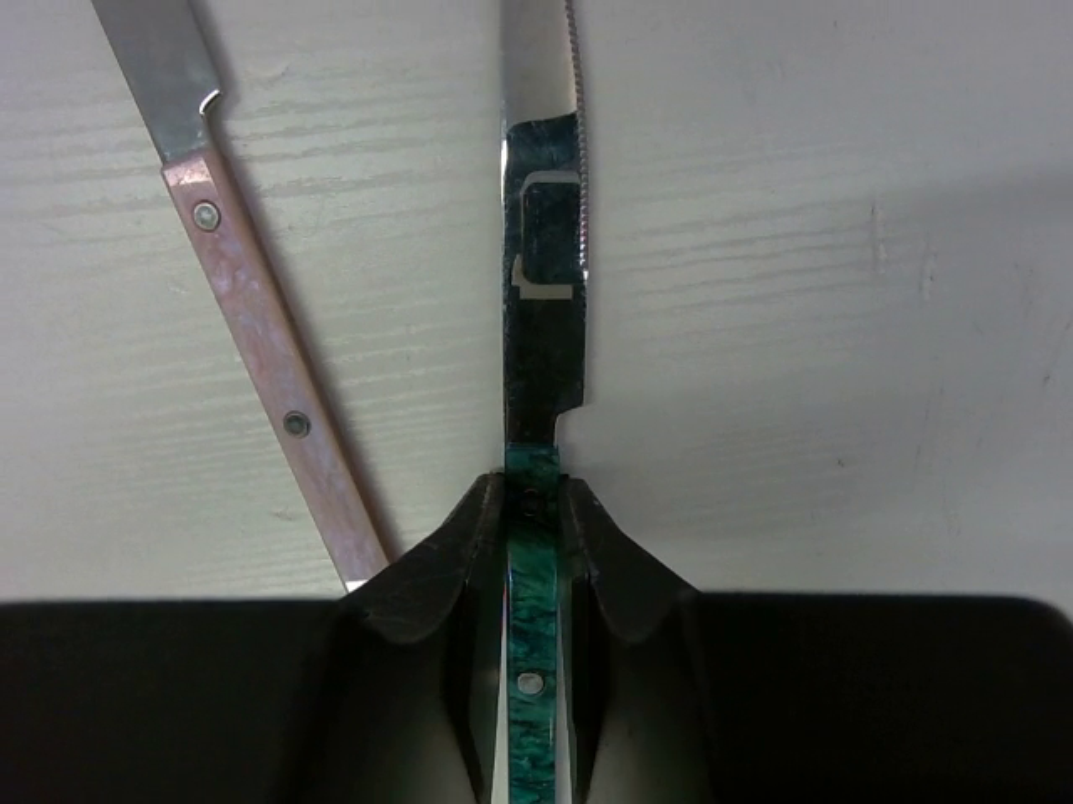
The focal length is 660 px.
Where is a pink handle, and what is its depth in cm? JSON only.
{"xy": [203, 188], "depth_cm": 13.2}
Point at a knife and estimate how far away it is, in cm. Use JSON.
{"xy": [545, 158], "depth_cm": 13.0}
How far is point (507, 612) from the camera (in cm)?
15.1
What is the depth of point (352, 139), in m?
0.13
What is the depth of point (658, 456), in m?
0.15
